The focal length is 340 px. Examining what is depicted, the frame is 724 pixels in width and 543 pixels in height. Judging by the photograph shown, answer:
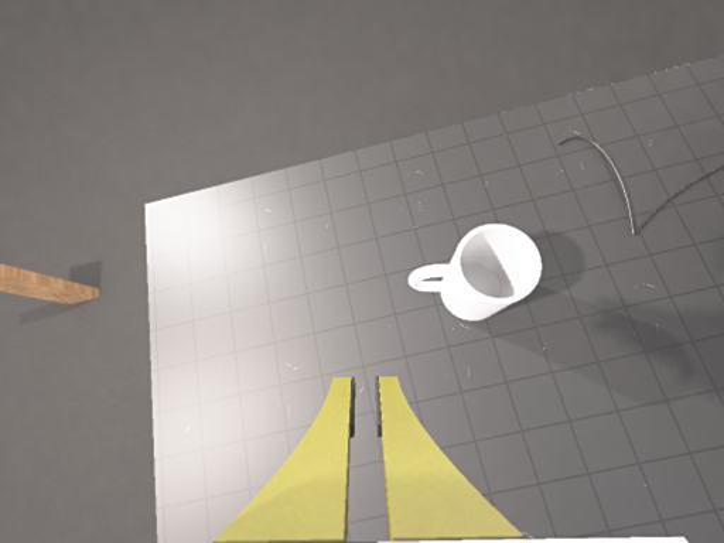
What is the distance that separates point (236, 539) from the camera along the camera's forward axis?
0.202ft

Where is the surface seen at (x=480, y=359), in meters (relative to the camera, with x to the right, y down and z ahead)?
(0.124, 0.092, 0.359)

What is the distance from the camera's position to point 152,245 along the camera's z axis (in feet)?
1.442

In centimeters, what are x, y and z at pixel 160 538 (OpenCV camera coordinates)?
(-20.4, 27.0, 34.8)

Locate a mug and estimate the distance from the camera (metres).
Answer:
(487,270), 0.379 metres

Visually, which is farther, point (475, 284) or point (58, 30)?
point (58, 30)

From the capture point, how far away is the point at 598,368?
0.344 metres

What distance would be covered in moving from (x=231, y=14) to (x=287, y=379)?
2.013 meters

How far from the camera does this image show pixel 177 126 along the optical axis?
1.559m

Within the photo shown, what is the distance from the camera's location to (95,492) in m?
1.176

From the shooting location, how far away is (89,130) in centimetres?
161.1

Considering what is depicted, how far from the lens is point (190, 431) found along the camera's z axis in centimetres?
37.2

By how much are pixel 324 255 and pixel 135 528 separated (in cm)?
133.1

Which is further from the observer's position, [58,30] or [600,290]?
[58,30]

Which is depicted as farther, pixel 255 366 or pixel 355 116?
pixel 355 116

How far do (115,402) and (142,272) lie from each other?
49.2cm

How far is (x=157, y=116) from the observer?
1.587 meters

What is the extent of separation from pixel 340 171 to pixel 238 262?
0.170 meters
